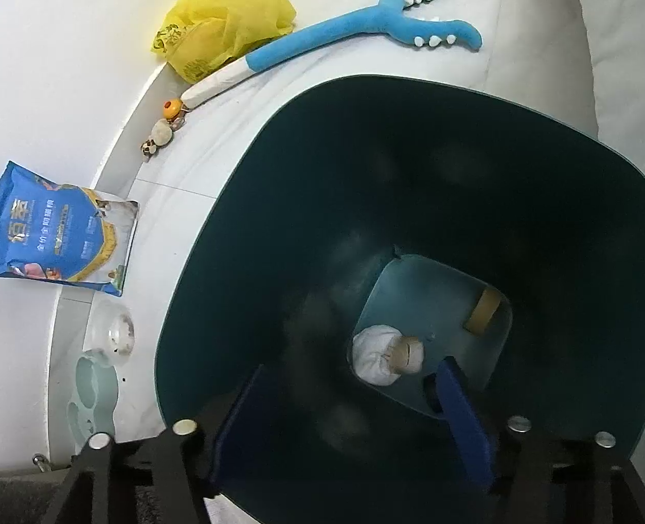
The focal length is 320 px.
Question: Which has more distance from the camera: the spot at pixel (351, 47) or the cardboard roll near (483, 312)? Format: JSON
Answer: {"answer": "spot at pixel (351, 47)"}

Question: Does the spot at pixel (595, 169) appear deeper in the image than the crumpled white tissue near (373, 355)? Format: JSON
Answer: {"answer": false}

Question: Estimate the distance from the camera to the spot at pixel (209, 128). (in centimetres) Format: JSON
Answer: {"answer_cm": 59.9}

